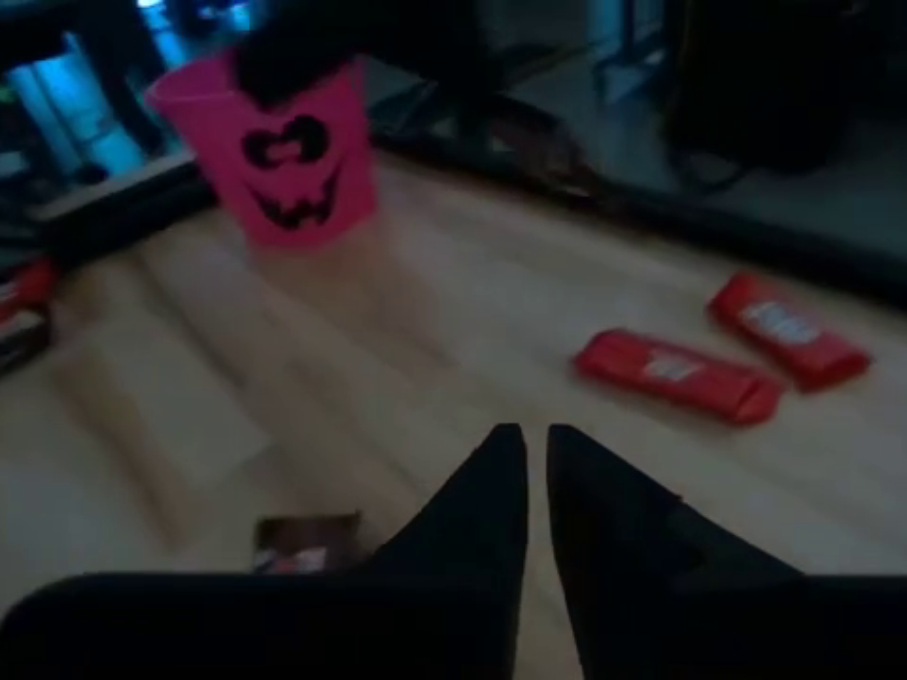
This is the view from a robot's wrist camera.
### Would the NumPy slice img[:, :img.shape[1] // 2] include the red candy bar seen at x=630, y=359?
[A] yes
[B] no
[B] no

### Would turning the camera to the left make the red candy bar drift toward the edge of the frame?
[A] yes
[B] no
[A] yes

